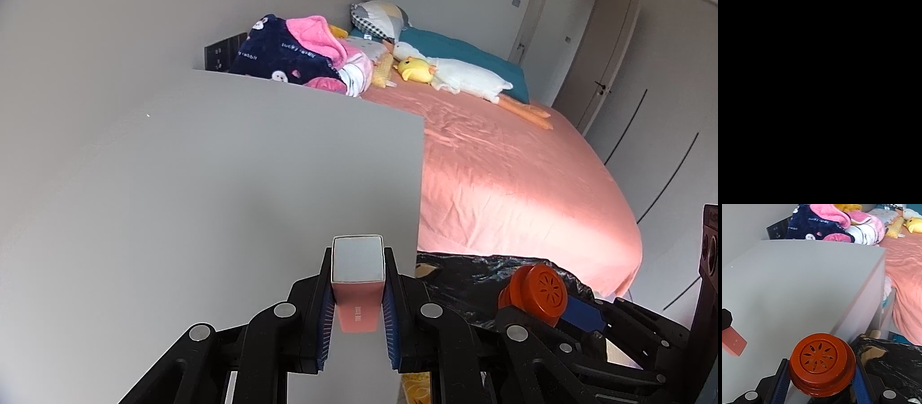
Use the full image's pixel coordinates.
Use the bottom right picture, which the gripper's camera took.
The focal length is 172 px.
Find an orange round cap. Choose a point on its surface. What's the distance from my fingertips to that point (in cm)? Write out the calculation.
Where the fingertips would meet: pixel (822, 367), depth: about 12.9 cm
Orange round cap: pixel (822, 369), depth: about 9.7 cm
Forward = object depth - fingertip depth = 9.7 - 12.9 = -3.2 cm
Right of the fingertips: about 0.0 cm
Down from the fingertips: about -0.8 cm
Total distance = sqrt(forward^2 + right^2 + down^2) = sqrt((-3.2)^2 + 0.0^2 + (-0.8)^2) = 3.3 cm
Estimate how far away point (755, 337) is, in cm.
25.6
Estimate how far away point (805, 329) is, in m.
0.250
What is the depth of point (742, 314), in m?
0.301
